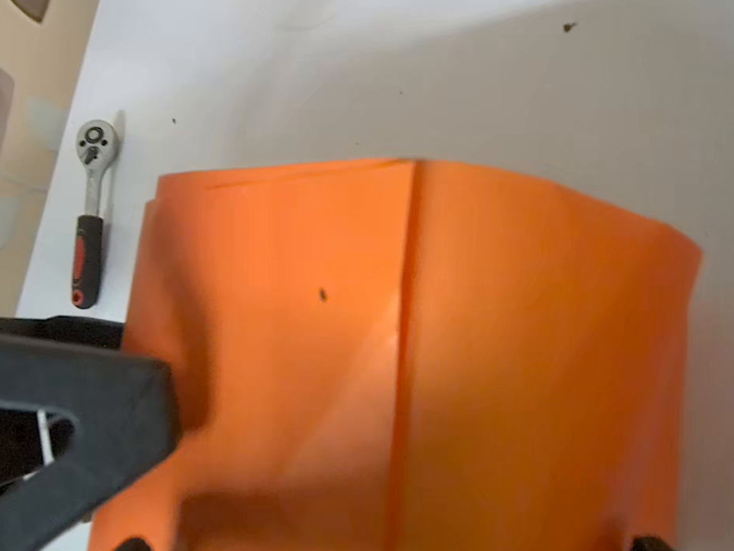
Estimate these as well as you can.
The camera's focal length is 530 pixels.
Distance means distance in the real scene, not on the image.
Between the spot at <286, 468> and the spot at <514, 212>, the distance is 5.1 cm.
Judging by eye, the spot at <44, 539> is 8.5 cm from the camera.
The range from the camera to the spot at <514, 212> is 7.3 cm.
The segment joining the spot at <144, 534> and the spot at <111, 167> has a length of 40.0 cm.
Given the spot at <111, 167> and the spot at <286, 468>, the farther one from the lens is the spot at <111, 167>.
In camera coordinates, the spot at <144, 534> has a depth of 10.5 cm.
